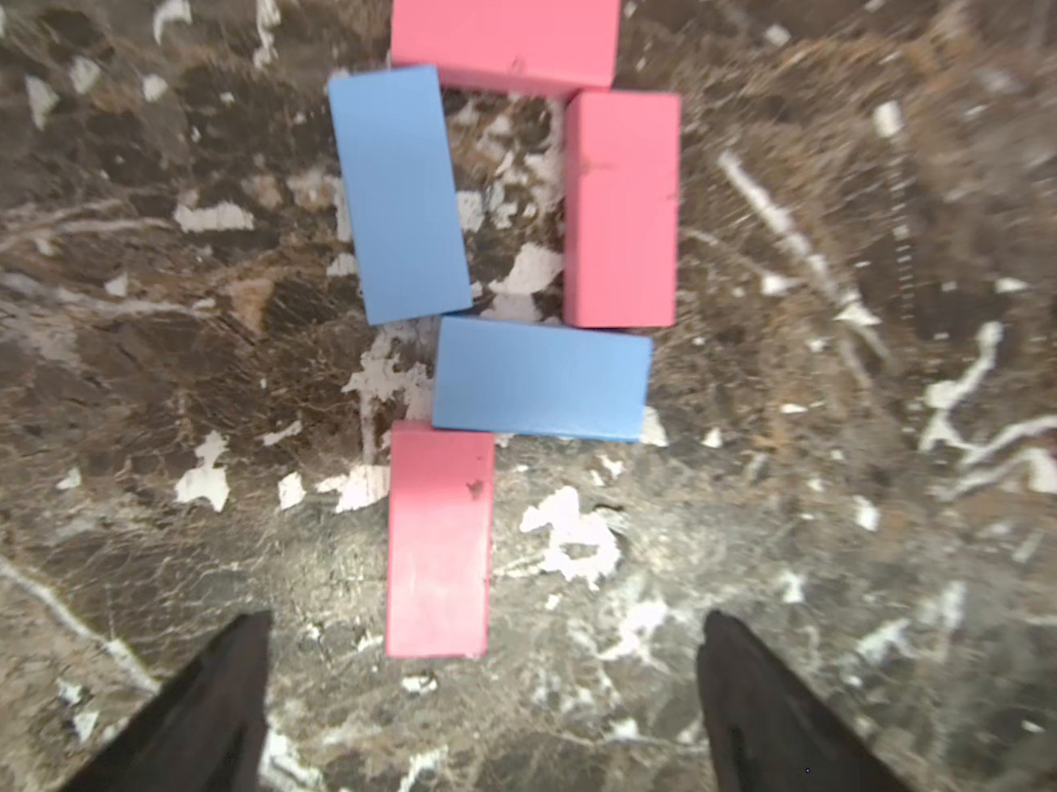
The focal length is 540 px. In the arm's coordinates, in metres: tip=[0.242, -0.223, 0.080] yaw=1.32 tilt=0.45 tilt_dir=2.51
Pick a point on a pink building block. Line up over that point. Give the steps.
Pink building block: at (440, 462)
Going straight down, the gripper lands at: (449, 519)
Offset right in the image ≈ -0.002 m
Offset up in the image ≈ 0.016 m
Image right, in the arm's axes = (cos(yaw), sin(yaw)) = (cos(1.32), sin(1.32)) = (0.248, 0.969)
Image up, in the arm's axes = (-sin(yaw), cos(yaw)) = (-0.969, 0.248)
Move = offset right * image right + offset up * image up = -0.002 * (0.248, 0.969) + 0.016 * (-0.969, 0.248) = (-0.016, 0.002) m
Goal = tip + move = (0.242, -0.223) + (-0.016, 0.002) = (0.226, -0.221) m
Length of the move = sqrt((-0.016)^2 + 0.002^2) = 0.016 m
Lined up to begin with (within 0.02 m)? 0.016 < 0.02, so yes
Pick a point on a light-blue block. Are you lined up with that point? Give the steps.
Light-blue block: at (385, 108)
Going straight down, the gripper lands at: (449, 519)
Offset right in the image ≈ -0.016 m
Offset up in the image ≈ 0.104 m
Image right, in the arm's axes = (cos(yaw), sin(yaw)) = (cos(1.32), sin(1.32)) = (0.248, 0.969)
Image up, in the arm's axes = (-sin(yaw), cos(yaw)) = (-0.969, 0.248)
Move = offset right * image right + offset up * image up = -0.016 * (0.248, 0.969) + 0.104 * (-0.969, 0.248) = (-0.105, 0.010) m
Goal = tip + move = (0.242, -0.223) + (-0.105, 0.010) = (0.137, -0.213) m
Length of the move = sqrt((-0.105)^2 + 0.010^2) = 0.105 m
Lined up (within 0.02 m)? 0.105 >= 0.02, so no
